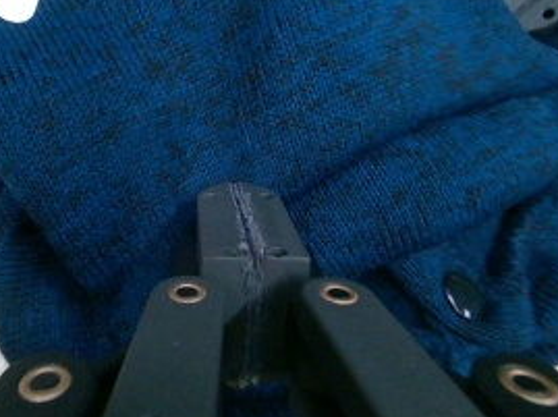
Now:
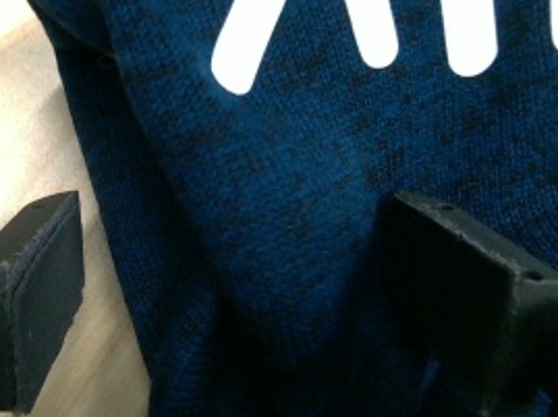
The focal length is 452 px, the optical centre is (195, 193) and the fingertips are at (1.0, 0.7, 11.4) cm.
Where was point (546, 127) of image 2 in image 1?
[333, 21]
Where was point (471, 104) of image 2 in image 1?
[240, 0]
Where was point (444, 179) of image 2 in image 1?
[237, 71]
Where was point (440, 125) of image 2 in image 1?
[221, 24]
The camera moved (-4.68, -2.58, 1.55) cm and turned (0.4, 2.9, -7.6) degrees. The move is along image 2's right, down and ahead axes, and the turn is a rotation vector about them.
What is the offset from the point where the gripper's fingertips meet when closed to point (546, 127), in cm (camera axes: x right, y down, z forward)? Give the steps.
Same point in image 1: (333, 21)
Lens distortion: small
With the camera's turn undone = (333, 21) rotated by (-0.4, -2.9, 7.6) degrees = (329, 45)
Disparity in x = 329 - 546 = -217 px
Pixels from centre = 329 - 195 = 134 px
Depth = (focal length · move right - pixels from centre · move ahead) / disparity = (452 · (-4.68) - 134 · 1.55) / (-217) = (-2115.36 - 207.7) / (-217) = -2323.06 / (-217) = 10.7 cm
Right of the camera = (x - centre x) · depth / focal length = (546 - 195) · 10.7 / 452 = 8.3 cm
Down from the camera = (y - centre y) · depth / focal length = (127 - 193) · 10.7 / 452 = -1.6 cm
Offset = (right, down, depth) - fingertips = (8.3, -1.6, 10.7) - (1.0, 0.7, 11.4) = (7.3, -2.3, -0.7) cm
Between the fingers? no
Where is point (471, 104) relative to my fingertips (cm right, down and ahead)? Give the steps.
Same point in image 1: (240, 0)
Lens distortion: small
With the camera's turn undone = (240, 0) rotated by (-0.4, -2.9, 7.6) degrees = (242, 11)
Disparity in x = 242 - 471 = -229 px
Pixels from centre = 242 - 195 = 47 px
Depth = (focal length · move right - pixels from centre · move ahead) / disparity = (452 · (-4.68) - 47 · 1.55) / (-229) = (-2115.36 - 72.85) / (-229) = -2188.21 / (-229) = 9.6 cm
Right of the camera = (x - centre x) · depth / focal length = (471 - 195) · 9.6 / 452 = 5.9 cm
Down from the camera = (y - centre y) · depth / focal length = (104 - 193) · 9.6 / 452 = -1.9 cm
Offset = (right, down, depth) - fingertips = (5.9, -1.9, 9.6) - (1.0, 0.7, 11.4) = (4.9, -2.6, -1.8) cm
Between the fingers? no
